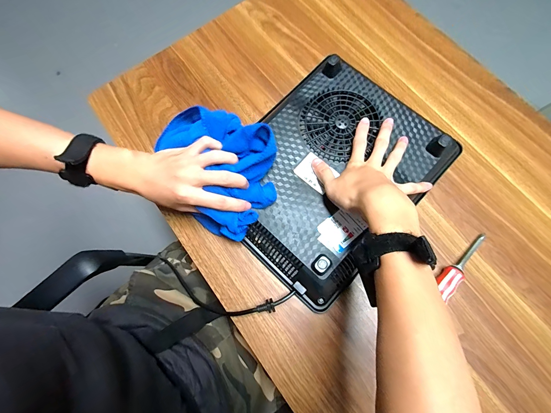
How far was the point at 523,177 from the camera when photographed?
0.431 m

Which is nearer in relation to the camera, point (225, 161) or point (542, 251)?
point (225, 161)

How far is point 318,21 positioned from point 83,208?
623mm

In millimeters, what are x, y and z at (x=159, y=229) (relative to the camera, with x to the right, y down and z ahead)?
(-297, 59, 695)

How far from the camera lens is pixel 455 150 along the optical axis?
416mm

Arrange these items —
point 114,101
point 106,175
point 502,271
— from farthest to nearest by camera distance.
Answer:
point 114,101 > point 502,271 > point 106,175

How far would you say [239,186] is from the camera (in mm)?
349

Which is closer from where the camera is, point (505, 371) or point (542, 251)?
point (505, 371)

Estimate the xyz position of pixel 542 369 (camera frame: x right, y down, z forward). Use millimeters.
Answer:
(358, 218, 364)

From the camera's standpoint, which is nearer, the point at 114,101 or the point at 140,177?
the point at 140,177

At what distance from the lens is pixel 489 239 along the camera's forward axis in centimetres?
40.9

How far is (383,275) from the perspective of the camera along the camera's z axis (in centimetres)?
23.7

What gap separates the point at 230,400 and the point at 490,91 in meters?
0.715

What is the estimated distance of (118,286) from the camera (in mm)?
593

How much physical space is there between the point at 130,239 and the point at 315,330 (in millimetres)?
511

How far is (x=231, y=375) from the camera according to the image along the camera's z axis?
510 mm

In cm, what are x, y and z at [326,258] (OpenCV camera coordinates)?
(6.5, 6.7, 34.8)

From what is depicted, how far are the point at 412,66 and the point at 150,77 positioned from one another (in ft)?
1.559

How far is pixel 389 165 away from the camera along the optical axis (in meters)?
0.378

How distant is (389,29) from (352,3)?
0.298 feet

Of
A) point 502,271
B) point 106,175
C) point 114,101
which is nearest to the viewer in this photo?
point 106,175

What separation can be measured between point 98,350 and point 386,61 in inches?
24.09

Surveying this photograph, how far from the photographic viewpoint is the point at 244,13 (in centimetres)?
52.2
